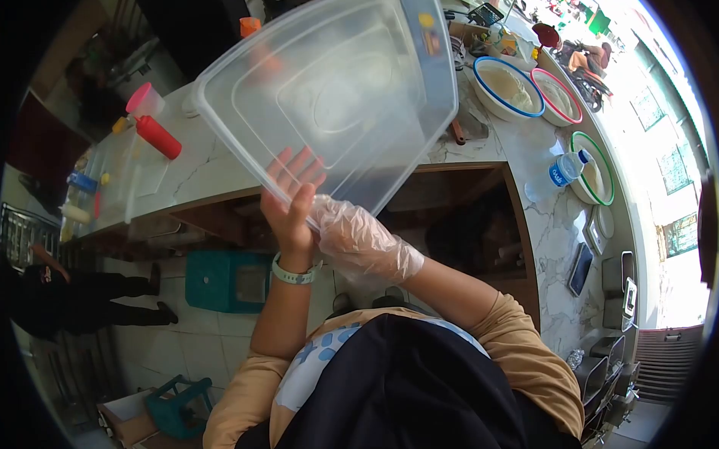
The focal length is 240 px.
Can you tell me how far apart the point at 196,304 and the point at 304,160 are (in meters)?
0.936

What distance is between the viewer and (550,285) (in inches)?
18.24

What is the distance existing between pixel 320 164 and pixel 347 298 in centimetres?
102.5

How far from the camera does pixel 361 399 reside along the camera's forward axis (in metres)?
0.158

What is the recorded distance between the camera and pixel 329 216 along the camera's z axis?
0.901 feet

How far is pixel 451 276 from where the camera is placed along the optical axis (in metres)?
0.288

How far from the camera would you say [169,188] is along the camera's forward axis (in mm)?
549

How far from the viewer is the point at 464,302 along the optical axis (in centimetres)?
27.7

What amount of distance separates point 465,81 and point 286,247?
771 mm

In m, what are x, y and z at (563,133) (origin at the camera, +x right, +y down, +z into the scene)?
(0.784, -0.354, 0.591)

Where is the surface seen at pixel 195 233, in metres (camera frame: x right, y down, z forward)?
(-0.648, 0.031, 0.760)

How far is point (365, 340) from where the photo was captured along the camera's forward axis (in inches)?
8.71

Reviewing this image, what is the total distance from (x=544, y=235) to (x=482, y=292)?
0.410 meters

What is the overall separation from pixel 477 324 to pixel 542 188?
19.89 inches

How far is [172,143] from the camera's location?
0.499 m

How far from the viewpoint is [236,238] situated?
982mm

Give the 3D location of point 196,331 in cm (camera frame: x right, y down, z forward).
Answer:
(-107.7, 70.0, 114.6)

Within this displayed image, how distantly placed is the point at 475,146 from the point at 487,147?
0.136 feet
